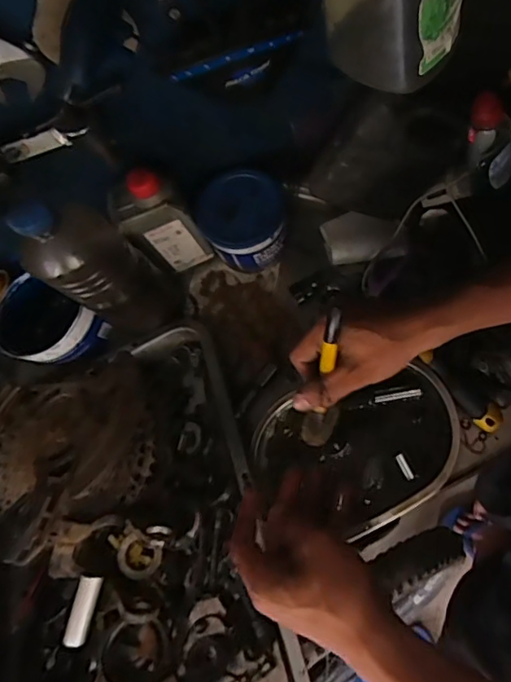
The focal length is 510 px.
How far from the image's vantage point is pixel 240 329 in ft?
2.184

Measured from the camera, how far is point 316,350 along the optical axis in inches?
18.33

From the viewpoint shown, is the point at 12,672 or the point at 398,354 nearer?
the point at 398,354

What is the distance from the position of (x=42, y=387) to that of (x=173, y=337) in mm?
144

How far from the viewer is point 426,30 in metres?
0.182

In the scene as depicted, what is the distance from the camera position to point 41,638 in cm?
62.2

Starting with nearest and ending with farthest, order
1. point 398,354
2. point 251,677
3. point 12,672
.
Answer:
point 398,354 < point 251,677 < point 12,672

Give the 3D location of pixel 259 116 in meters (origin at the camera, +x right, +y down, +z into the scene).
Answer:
(0.007, -0.262, 0.552)

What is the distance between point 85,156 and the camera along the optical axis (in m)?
0.548

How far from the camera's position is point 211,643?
0.561m

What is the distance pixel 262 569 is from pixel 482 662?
420 millimetres

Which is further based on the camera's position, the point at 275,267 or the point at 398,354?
the point at 275,267

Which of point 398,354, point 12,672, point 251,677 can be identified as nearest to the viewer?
point 398,354

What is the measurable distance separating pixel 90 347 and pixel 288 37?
41.5 centimetres

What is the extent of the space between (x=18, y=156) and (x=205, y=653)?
480 millimetres

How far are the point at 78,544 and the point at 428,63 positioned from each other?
55.5 cm

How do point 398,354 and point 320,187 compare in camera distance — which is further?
point 320,187

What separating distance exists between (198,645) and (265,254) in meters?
0.384

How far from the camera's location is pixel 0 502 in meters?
0.651

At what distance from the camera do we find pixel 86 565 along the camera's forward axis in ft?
1.963

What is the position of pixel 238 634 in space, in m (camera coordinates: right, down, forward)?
(-0.001, 0.249, 0.557)

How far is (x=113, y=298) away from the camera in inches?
21.90

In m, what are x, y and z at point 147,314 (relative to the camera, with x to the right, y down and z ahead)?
(-0.112, -0.045, 0.629)
